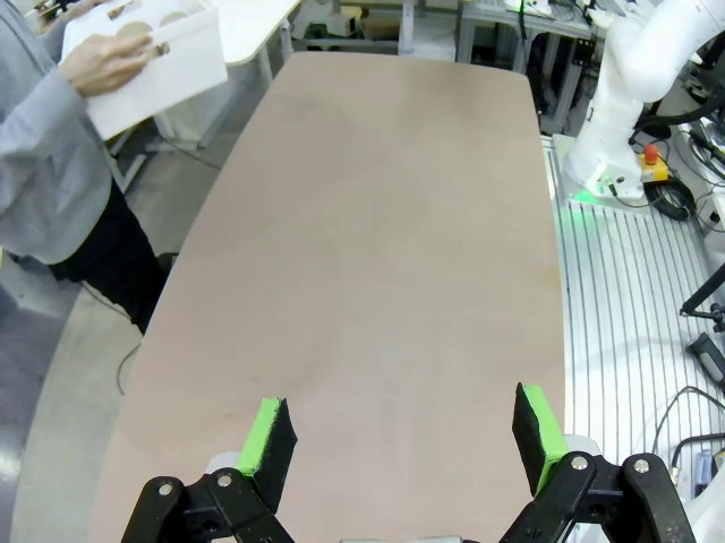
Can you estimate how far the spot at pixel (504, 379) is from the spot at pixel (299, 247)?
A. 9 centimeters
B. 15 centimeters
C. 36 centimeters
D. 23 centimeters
C
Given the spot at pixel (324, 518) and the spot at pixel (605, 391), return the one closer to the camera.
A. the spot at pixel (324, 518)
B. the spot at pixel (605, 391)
A
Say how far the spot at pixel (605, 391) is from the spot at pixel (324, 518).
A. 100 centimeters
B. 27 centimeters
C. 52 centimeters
C
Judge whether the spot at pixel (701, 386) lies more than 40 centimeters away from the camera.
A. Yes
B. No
A
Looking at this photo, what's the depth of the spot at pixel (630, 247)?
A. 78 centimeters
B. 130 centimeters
A
